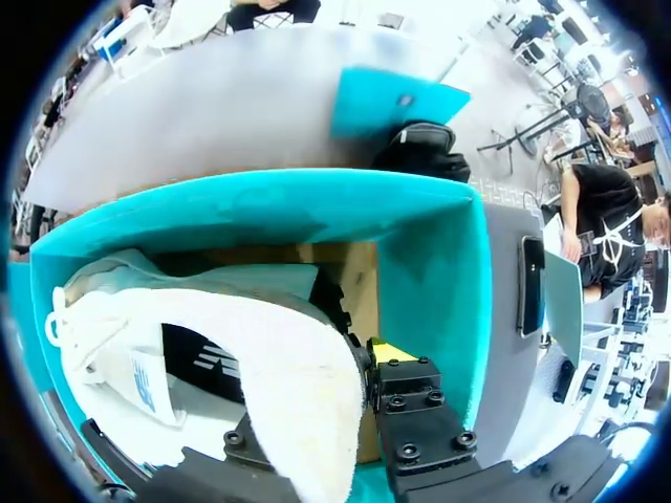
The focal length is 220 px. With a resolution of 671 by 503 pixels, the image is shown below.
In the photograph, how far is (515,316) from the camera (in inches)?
9.88

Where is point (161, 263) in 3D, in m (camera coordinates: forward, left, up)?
(0.168, 0.196, -0.006)

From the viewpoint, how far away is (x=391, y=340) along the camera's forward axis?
0.177 metres

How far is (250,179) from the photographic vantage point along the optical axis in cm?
6.5

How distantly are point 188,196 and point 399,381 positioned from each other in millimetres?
100

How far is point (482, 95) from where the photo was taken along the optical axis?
129.5 cm

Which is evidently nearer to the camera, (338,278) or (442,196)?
(442,196)

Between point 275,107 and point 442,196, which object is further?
point 275,107

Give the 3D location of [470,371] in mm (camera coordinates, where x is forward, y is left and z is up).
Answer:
(80, -54, -52)

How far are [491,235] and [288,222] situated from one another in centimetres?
25.4

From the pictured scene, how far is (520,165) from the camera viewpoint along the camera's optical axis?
131.0 cm

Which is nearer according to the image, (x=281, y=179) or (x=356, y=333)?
(x=281, y=179)

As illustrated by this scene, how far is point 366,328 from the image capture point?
20.4 cm

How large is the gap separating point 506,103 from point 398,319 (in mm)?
2528

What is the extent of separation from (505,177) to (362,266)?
5.432ft

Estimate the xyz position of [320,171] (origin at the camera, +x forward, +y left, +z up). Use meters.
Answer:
(0.070, 0.010, 0.029)

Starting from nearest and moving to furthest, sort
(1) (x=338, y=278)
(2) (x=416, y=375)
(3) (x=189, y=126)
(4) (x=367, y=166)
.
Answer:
(2) (x=416, y=375)
(1) (x=338, y=278)
(3) (x=189, y=126)
(4) (x=367, y=166)

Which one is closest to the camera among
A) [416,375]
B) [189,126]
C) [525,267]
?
[416,375]

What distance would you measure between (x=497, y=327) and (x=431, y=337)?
8.13 inches

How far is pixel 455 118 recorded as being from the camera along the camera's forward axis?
3.906 ft

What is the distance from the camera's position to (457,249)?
9.2cm

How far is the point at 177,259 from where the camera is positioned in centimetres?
17.3

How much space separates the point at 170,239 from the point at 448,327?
0.191m
